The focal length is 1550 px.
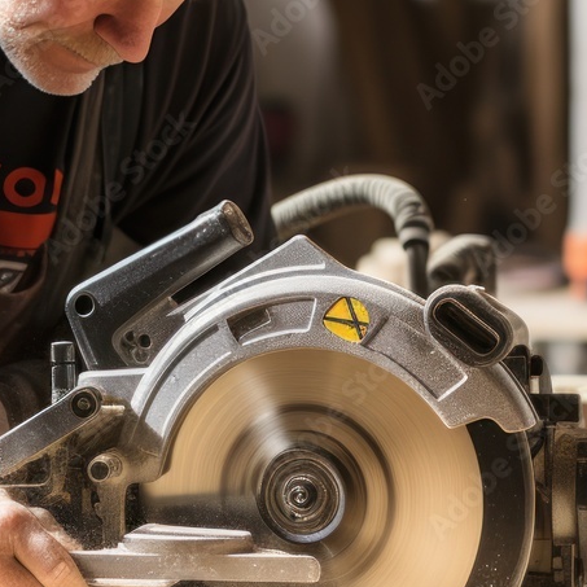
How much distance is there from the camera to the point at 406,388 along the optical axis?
1293 millimetres

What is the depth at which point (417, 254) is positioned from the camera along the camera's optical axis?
170 cm

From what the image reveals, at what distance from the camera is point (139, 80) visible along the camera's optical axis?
181 centimetres

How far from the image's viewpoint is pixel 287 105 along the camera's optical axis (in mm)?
7550

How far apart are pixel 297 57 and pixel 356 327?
650 centimetres

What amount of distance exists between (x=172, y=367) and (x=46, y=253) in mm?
499

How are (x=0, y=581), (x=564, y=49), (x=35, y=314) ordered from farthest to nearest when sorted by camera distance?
(x=564, y=49) > (x=35, y=314) > (x=0, y=581)

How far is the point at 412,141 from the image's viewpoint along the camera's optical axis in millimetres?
6851

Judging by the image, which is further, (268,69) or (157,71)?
(268,69)

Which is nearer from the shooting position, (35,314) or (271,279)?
(271,279)

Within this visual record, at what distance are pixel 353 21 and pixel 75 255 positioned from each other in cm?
504

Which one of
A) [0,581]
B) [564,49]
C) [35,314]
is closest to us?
[0,581]

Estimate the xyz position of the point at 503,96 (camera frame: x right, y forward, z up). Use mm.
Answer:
(982, 7333, 925)

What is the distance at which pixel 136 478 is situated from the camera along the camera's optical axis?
132 centimetres

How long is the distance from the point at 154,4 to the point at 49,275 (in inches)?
16.5

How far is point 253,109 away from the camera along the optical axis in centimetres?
201

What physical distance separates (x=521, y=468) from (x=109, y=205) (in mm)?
738

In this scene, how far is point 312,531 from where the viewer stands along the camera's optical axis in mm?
1319

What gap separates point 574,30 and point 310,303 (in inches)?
120

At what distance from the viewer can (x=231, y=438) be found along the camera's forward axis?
1.33 meters

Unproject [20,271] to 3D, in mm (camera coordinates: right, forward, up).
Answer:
(-313, 1764, 25)

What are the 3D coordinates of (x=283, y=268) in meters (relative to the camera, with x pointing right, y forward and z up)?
(-0.01, 1.32, 0.02)
